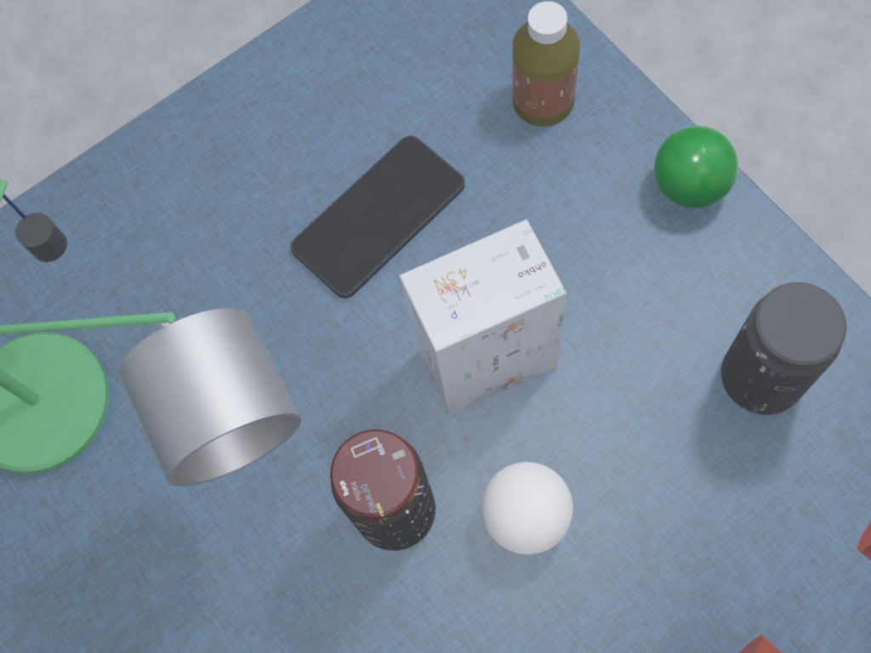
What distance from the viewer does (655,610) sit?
79.2 cm

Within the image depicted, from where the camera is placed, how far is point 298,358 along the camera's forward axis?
0.88 metres

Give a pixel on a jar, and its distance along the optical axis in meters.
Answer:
[783, 348], 0.724 meters

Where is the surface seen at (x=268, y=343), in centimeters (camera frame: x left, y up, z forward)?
(13.7, -1.4, 88.4)

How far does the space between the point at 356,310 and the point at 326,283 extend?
0.03 metres

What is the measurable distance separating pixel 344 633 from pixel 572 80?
0.47m

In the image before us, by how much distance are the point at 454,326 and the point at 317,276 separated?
0.22 meters

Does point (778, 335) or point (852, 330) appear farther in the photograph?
point (852, 330)

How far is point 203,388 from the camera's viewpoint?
62.6 centimetres

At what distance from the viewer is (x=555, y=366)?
0.86 meters

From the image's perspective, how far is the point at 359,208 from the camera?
0.91 meters

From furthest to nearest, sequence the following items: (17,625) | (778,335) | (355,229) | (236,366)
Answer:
(355,229) > (17,625) > (778,335) > (236,366)

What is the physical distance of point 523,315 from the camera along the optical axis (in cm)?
71.1

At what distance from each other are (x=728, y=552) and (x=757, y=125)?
3.633ft

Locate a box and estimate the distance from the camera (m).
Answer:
(486, 316), 0.707 m

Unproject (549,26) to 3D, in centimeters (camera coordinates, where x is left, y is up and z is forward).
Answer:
(-8.8, 23.1, 83.1)

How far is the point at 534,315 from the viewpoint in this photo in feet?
2.37

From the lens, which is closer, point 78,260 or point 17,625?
point 17,625

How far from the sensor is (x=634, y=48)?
71.29 inches
